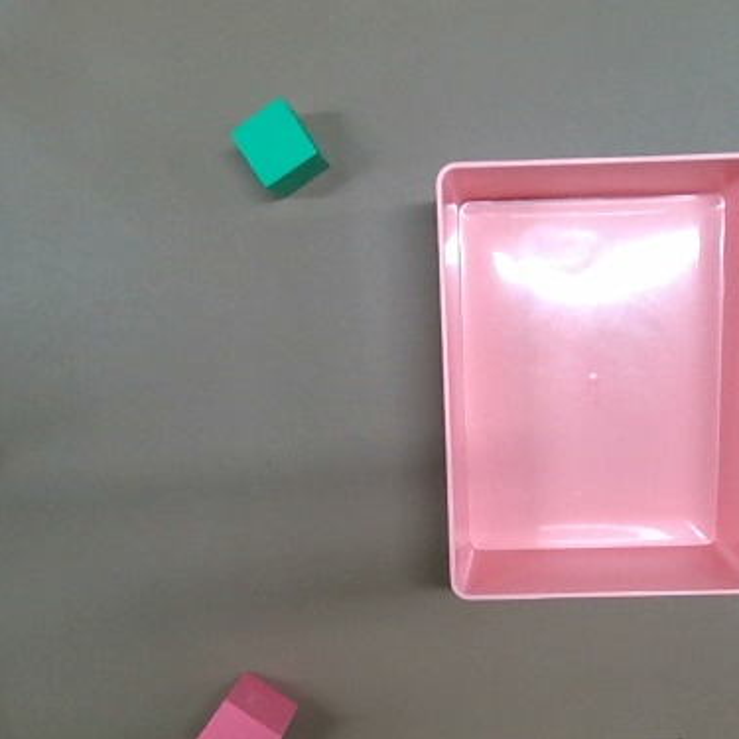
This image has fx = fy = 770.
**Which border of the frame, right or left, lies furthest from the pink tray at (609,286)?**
left

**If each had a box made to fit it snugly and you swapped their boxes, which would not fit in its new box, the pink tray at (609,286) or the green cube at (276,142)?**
the pink tray

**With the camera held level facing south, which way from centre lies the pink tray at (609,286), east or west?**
west

